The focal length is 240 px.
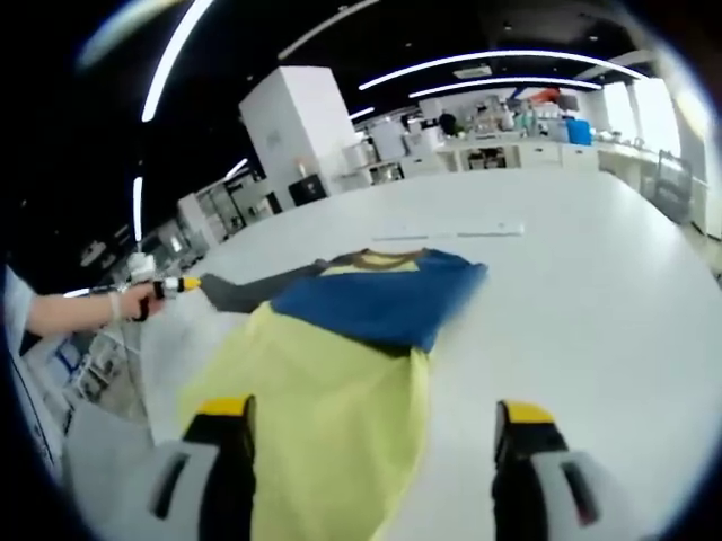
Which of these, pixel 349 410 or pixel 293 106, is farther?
pixel 293 106

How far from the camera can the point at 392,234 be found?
0.46m

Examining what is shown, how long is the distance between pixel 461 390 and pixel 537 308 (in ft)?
0.39

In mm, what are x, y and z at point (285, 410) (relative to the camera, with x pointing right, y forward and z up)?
(-84, 199, -119)

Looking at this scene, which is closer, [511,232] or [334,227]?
[511,232]

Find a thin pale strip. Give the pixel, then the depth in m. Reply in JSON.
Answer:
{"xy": [451, 236], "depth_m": 0.387}

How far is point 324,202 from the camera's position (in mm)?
1078

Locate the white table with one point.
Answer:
[586,281]

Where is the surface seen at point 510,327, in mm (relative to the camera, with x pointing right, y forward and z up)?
(132, 198, -36)

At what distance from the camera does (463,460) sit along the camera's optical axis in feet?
0.40

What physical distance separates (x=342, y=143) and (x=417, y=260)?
10.269 feet

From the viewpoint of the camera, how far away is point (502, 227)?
35.3 cm

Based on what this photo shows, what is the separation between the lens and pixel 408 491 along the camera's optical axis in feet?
0.38

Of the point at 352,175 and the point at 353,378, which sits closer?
the point at 353,378

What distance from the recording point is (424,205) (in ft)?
1.80

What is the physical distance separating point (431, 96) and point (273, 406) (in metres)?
6.66

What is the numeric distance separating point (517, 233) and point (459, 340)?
232 millimetres

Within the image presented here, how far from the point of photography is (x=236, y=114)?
104.55 inches

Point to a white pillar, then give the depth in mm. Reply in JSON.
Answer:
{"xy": [299, 129], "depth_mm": 2273}

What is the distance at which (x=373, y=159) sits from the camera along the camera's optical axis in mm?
2380
